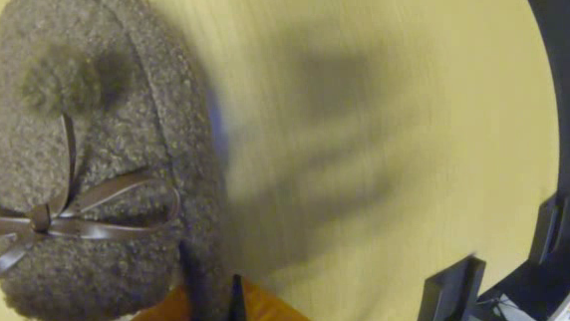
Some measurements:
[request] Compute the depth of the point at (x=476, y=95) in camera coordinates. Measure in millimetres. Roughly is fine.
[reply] 213mm from the camera.
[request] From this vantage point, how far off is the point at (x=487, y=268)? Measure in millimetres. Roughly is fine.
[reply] Depth: 257mm.
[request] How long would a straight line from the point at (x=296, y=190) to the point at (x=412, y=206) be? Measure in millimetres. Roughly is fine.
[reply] About 85mm apart.
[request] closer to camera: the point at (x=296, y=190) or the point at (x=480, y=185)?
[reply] The point at (x=296, y=190) is closer to the camera.
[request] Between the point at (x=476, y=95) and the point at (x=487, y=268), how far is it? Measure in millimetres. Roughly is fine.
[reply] Looks like 185mm.
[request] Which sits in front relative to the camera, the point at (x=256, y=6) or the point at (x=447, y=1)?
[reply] The point at (x=256, y=6) is closer to the camera.
